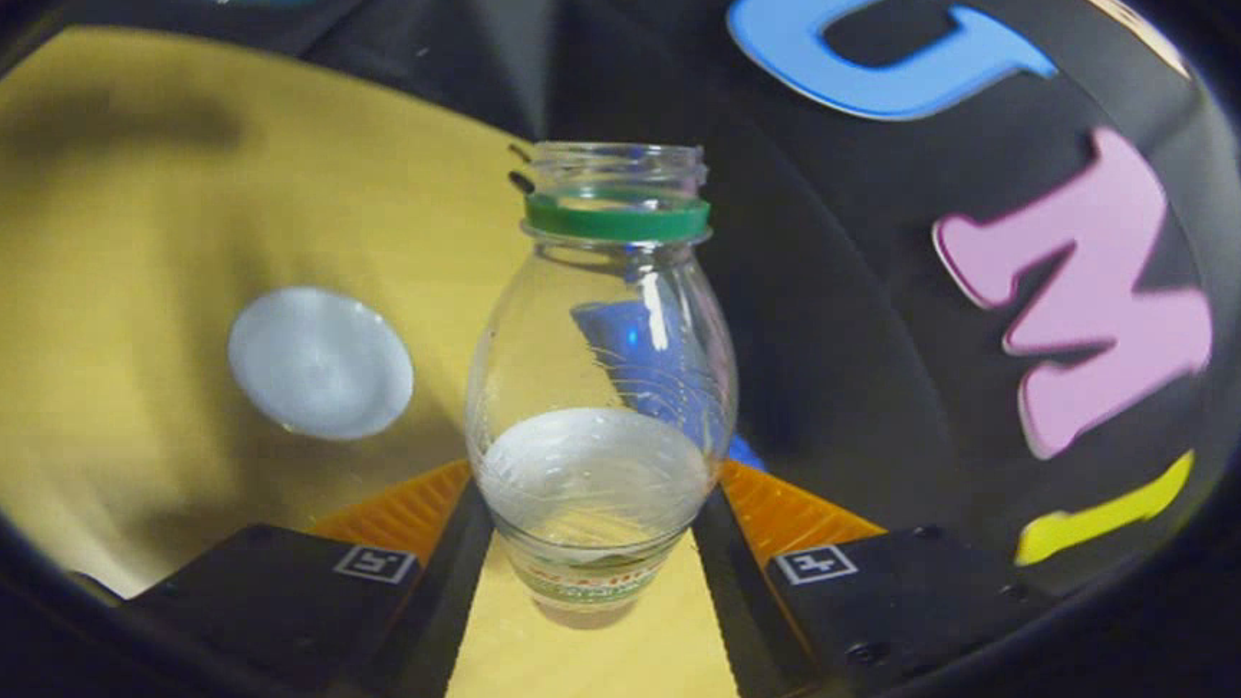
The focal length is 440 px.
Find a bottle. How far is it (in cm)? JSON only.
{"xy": [601, 402], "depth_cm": 8.8}
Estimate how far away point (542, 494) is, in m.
0.094
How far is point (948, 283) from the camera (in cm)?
31.4
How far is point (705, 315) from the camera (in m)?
0.093
